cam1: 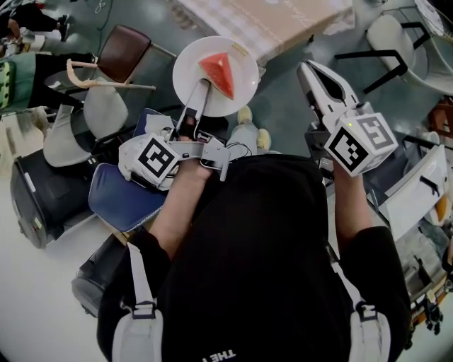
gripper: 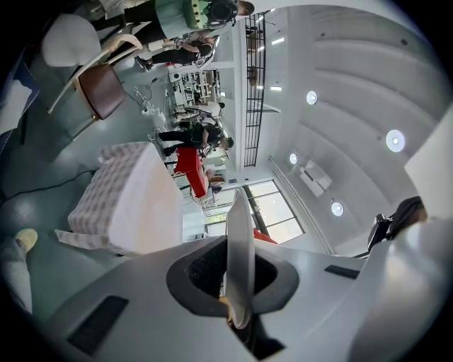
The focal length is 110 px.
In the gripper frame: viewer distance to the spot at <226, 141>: 2.07 metres
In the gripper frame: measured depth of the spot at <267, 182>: 5.99 metres
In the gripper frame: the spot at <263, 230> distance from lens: 4.18 metres
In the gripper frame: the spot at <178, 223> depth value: 0.79 metres
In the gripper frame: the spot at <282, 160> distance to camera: 6.48 metres
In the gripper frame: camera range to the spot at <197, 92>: 3.46 metres
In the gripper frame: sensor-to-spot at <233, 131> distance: 5.05 metres
